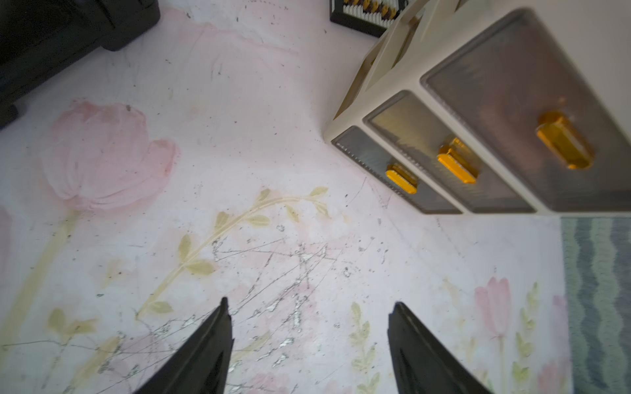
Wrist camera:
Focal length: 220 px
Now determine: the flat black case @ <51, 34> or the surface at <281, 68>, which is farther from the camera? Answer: The surface at <281, 68>.
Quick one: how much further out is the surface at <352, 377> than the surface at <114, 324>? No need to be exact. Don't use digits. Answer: Eighty millimetres.
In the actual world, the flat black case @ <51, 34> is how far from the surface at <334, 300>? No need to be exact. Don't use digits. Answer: Three hundred seventy-nine millimetres.
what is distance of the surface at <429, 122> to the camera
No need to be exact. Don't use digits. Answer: One hundred ninety-six millimetres.
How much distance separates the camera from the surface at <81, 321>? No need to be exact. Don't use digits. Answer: Two hundred six millimetres.
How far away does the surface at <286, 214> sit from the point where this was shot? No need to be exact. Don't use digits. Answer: Two hundred eighty-five millimetres.
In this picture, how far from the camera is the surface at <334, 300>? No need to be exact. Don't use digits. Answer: Two hundred ninety-seven millimetres.
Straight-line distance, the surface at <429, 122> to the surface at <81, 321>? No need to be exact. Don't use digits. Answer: Three hundred sixty-three millimetres.
